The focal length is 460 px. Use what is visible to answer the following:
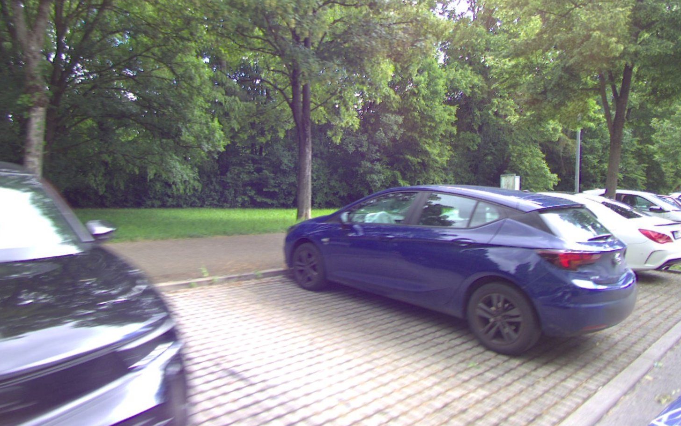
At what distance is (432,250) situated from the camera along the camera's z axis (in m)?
4.90

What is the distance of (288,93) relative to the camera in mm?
14718

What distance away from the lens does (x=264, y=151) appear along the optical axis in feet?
109

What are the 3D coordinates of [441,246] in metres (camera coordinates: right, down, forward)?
(1.00, 0.32, 4.82)

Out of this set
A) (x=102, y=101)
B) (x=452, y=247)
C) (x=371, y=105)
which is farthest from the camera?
(x=371, y=105)

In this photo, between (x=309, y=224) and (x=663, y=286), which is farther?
(x=663, y=286)

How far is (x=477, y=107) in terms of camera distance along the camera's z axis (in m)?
37.2

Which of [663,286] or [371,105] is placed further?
[371,105]

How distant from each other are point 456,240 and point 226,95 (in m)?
27.2

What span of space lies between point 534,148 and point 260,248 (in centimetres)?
3028

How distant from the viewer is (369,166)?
2944 centimetres

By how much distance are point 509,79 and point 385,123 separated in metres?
15.3

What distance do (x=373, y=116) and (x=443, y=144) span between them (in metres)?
5.43

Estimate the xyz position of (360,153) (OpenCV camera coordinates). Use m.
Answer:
(1.36, -3.97, 32.51)

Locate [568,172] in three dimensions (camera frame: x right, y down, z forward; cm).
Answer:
(1835, -322, 3960)

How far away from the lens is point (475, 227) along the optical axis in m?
4.70

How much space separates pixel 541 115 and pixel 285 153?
1776 centimetres

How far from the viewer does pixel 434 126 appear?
29.6 meters

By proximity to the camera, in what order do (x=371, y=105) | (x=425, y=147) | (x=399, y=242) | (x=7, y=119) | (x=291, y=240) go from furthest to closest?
(x=371, y=105) > (x=425, y=147) > (x=7, y=119) > (x=291, y=240) > (x=399, y=242)

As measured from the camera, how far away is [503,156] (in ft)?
135

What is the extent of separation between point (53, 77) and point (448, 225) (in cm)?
1716

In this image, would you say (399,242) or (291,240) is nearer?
(399,242)

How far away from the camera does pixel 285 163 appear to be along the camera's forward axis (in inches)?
1113
